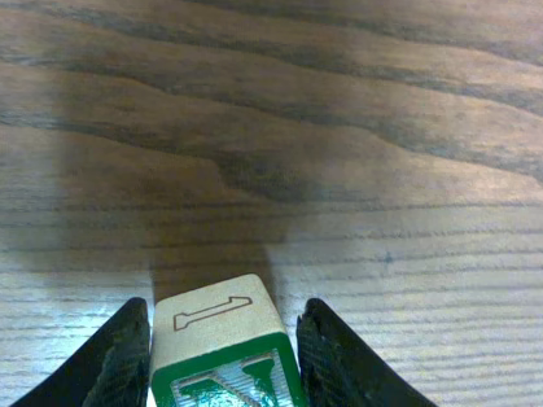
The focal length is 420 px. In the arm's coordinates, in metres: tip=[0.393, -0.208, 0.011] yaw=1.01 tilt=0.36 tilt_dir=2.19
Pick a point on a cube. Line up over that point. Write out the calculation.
Cube: at (224, 366)
Going straight down, the gripper lands at: (216, 323)
Error right in the image ≈ 0.000 m
Error up in the image ≈ -0.004 m
Image right, in the arm's axes = (cos(yaw), sin(yaw)) = (cos(1.01), sin(1.01)) = (0.532, 0.847)
Image up, in the arm's axes = (-sin(yaw), cos(yaw)) = (-0.847, 0.532)
Move = error right × image right + error up × image up = 0.000 × (0.532, 0.847) + (-0.004) × (-0.847, 0.532) = (0.003, -0.002) m
Goal = tip + move = (0.393, -0.208) + (0.003, -0.002) = (0.396, -0.210) m
Length of the move = √(0.003² + (-0.002)²) = 0.004 m
Lined up before the move (within 0.02 m)? 0.004 < 0.02, so yes
